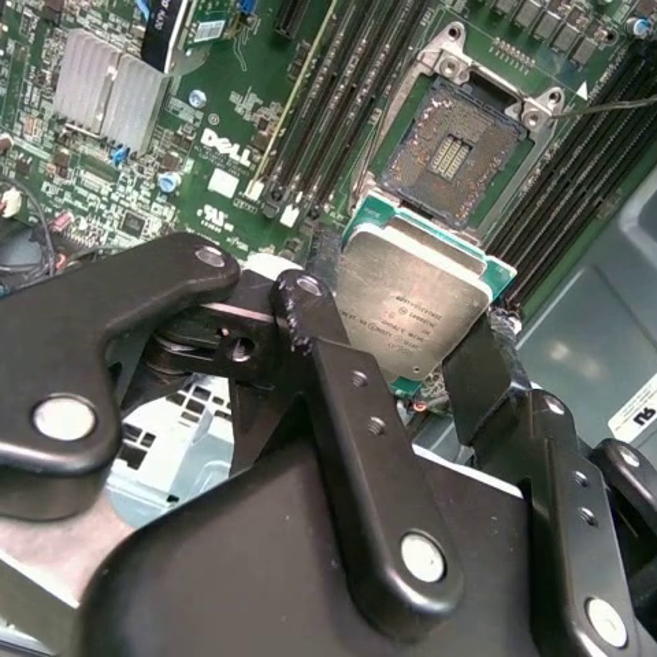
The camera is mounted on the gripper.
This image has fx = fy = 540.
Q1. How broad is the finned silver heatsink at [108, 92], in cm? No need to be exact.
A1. 5 centimeters

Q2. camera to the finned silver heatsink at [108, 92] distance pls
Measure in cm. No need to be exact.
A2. 25 centimeters

